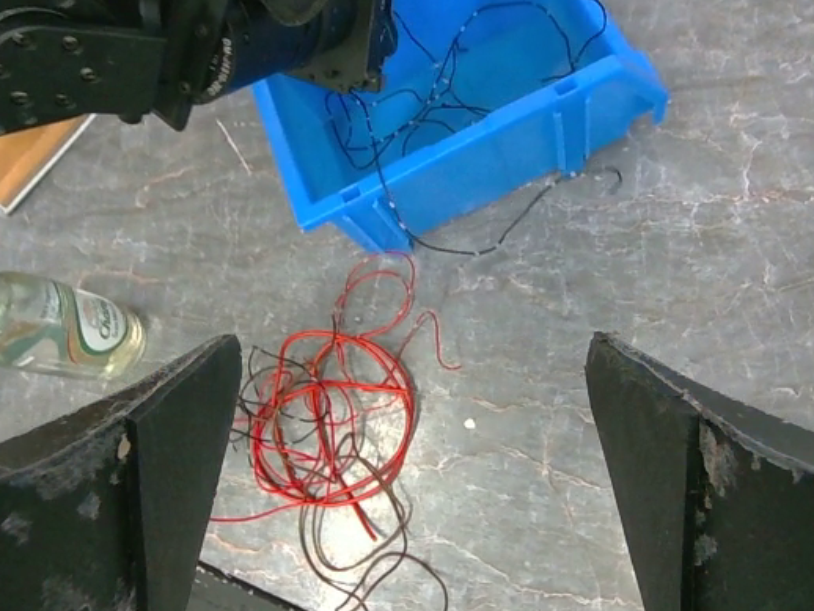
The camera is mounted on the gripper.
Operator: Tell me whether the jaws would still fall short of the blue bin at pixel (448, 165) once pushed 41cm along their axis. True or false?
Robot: False
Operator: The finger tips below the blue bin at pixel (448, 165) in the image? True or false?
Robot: True.
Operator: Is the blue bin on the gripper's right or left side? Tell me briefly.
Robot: Going by the photo, right.
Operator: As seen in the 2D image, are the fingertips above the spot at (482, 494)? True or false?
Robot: True.
